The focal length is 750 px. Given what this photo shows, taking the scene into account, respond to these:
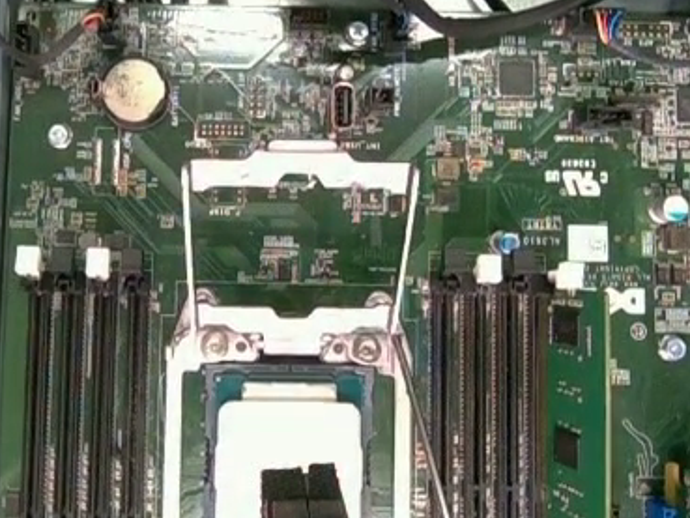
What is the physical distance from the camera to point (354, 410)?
227 millimetres

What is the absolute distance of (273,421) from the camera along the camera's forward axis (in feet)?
0.74

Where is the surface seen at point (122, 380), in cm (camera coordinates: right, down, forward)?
(-6.9, 3.8, 22.6)

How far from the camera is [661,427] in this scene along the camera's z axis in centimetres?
24.8

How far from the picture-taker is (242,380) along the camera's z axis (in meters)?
0.23

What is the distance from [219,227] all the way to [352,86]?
60mm

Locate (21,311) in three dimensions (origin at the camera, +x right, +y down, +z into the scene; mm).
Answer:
(-101, 17, 224)

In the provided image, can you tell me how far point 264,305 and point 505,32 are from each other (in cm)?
11.8

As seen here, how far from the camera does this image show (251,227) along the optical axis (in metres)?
0.23

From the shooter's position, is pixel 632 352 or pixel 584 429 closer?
pixel 584 429

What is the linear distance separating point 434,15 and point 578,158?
6.8cm

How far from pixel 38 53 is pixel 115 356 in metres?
0.10

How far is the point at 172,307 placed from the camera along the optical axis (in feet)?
0.75

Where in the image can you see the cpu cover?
(301, 176)

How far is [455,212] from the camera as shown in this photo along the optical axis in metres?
0.24

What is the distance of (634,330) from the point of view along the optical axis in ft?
0.81
